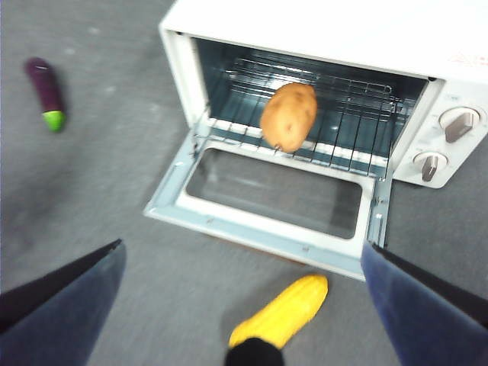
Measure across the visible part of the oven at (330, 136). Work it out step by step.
Real span ≈ 36.6 cm
Opposite edges: (189, 125), (473, 148)
Span in pixels = √((473 - 189)² + (148 - 125)²) = 285 px
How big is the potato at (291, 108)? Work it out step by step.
Real span ≈ 8.5 cm
Opposite edges: (273, 146), (304, 84)
Span in pixels = √((304 - 273)² + (146 - 84)²) = 69 px
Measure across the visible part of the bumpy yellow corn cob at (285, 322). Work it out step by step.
Real span ≈ 4.0 cm
Opposite edges: (270, 303), (294, 333)
Span in pixels = √((294 - 270)² + (333 - 303)²) = 38 px
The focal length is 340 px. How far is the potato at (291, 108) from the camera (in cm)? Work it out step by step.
Depth = focal length · real span / span in pixels = 340 · 8.5 / 69 = 41.9 cm
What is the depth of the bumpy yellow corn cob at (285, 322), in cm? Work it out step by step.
Depth = focal length · real span / span in pixels = 340 · 4.0 / 38 = 35.8 cm
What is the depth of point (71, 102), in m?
0.593
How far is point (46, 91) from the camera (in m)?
0.564
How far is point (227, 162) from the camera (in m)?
0.523
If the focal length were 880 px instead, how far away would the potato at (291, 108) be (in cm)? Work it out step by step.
Depth = focal length · real span / span in pixels = 880 · 8.5 / 69 = 108.4 cm
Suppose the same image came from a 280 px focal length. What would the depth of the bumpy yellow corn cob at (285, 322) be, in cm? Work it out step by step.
Depth = focal length · real span / span in pixels = 280 · 4.0 / 38 = 29.5 cm
